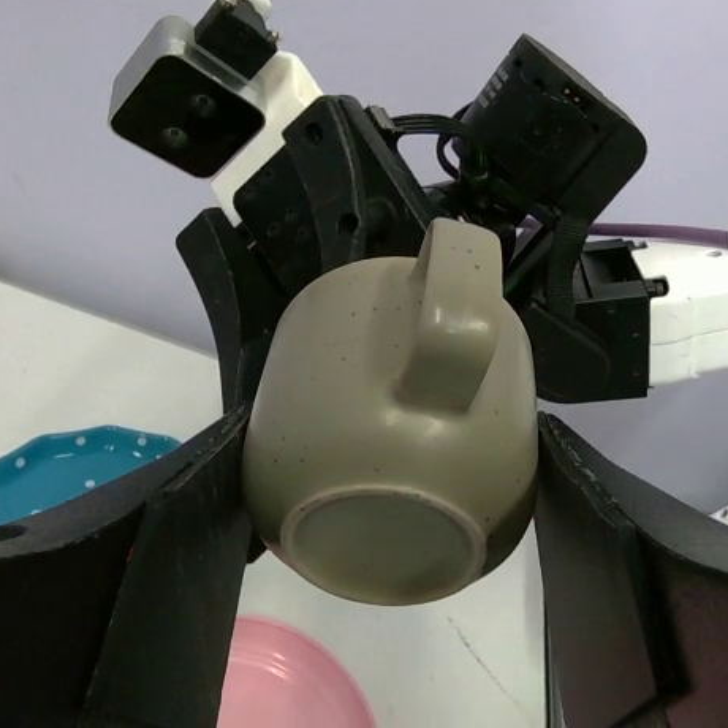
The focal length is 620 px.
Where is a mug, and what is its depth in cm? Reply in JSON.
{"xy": [390, 459], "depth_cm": 10.2}
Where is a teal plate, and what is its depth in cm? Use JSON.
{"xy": [64, 466], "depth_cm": 49.3}
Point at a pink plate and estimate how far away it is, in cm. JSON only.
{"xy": [285, 681], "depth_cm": 41.6}
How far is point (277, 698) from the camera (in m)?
0.407
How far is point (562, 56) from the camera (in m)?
0.525
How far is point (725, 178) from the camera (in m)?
0.559
